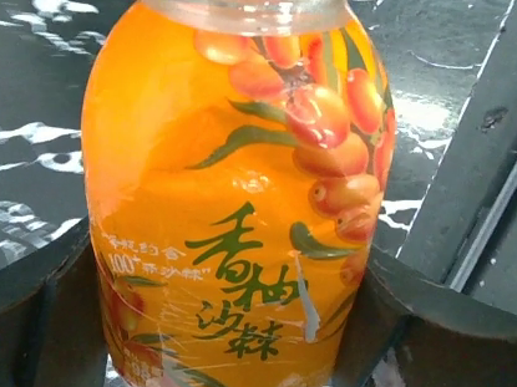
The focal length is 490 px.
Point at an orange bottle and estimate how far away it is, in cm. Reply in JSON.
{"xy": [237, 121], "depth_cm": 7.6}
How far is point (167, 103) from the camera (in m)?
0.08
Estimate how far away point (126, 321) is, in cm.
10.0
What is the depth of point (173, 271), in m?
0.09
